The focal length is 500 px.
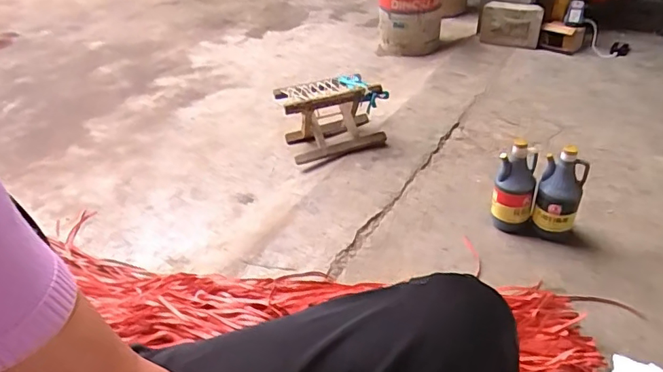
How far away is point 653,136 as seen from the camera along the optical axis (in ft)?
4.42

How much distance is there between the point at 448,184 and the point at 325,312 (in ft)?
3.03

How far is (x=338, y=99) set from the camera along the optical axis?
1384 millimetres

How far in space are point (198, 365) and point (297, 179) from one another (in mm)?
1024

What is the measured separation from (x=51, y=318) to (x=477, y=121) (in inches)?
56.22

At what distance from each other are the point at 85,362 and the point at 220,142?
1.50m

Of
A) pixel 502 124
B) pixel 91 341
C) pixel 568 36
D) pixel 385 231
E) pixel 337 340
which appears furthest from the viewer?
pixel 568 36

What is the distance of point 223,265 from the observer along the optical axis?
1087 millimetres

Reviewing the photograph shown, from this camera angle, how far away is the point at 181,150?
1703 mm

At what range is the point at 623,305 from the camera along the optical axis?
2.896 feet

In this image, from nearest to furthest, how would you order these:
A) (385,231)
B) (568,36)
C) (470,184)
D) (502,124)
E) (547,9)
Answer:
(385,231), (470,184), (502,124), (568,36), (547,9)

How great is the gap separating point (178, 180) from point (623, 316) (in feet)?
3.91

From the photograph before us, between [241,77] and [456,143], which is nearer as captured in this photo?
[456,143]

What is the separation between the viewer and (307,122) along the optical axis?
157.3 centimetres

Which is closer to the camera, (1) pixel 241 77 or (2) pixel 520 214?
(2) pixel 520 214

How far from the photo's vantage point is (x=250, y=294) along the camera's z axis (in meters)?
0.88

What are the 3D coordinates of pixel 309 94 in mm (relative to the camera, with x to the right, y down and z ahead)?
(-69, -287, 1579)

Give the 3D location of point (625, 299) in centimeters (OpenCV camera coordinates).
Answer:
(52.3, 20.1, 89.5)

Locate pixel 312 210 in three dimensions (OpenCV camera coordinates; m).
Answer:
(-0.046, 0.057, 1.187)

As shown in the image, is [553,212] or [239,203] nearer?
[553,212]

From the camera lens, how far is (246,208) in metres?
1.32

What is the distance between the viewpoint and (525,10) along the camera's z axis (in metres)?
2.14

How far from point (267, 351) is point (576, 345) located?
622 mm
